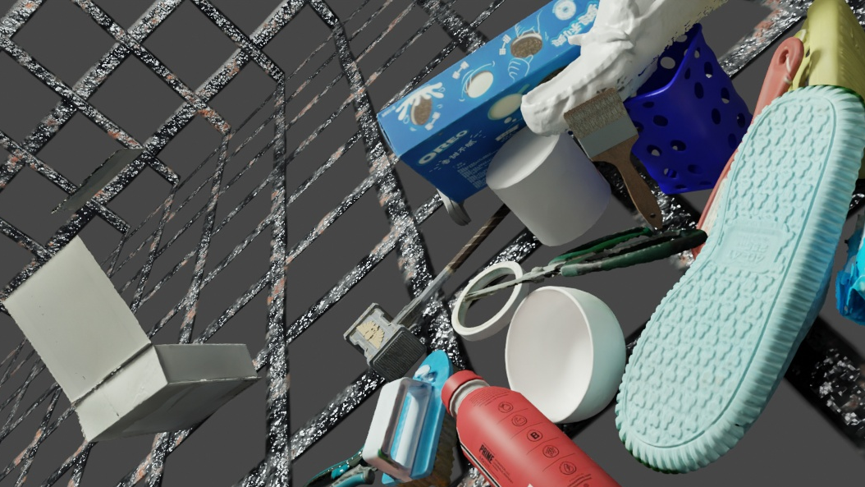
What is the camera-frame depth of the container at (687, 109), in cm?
65.1
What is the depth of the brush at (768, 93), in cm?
55.6
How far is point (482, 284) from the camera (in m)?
0.760
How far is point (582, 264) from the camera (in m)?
0.578
